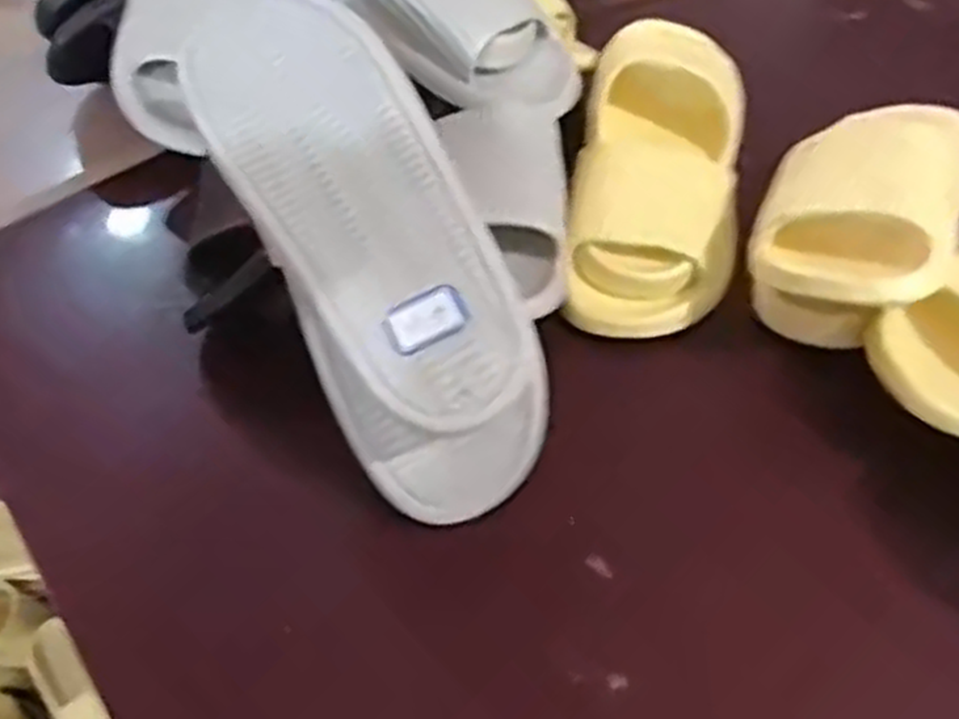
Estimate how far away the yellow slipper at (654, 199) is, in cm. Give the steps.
Edge pixels: (663, 20), (646, 339)
Real size across the line of sight ≈ 21.5 cm
Apparent size = √((663 − 646)² + (339 − 20)²) = 319 px
Focal length ≈ 930 px
Distance = focal length × real size / apparent size = 930 × 21.5 / 319 = 62.7 cm
